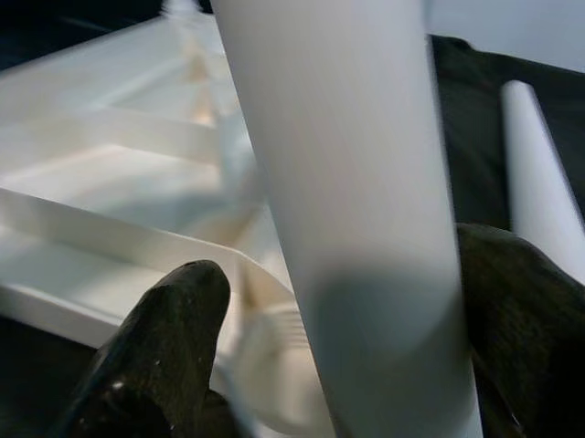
the point at (516, 340) further than 100 mm from cam
=> no
Please tell me the depth of the point at (206, 175) as seen from the camera. Roughly is fine. Answer in a sentence.
=> Looking through the camera, the point at (206, 175) is about 270 mm away.
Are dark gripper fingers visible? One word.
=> Yes
Looking at this photo, what's the depth of the point near (356, 227)? Roughly is fine. Answer in a sentence.
=> The depth of the point near (356, 227) is 68 mm.
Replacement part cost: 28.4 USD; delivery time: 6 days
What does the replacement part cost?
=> The replacement part costs 28.4 USD.
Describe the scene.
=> A smooth white cylindrical or tapered object stands out in the middle, between two dark gripper fingers. Behind it to the left is a white object with raised edges and compartment-like sections, and another white rod-like piece is at the right. Everything rests against a dark background, and parts of the view are blurry.
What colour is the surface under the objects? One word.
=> Black
camera to the point at (207, 166) distance pls
Roughly is fine. Answer in a sentence.
=> Seen from the camera, the point at (207, 166) lies at a depth of 279 mm.
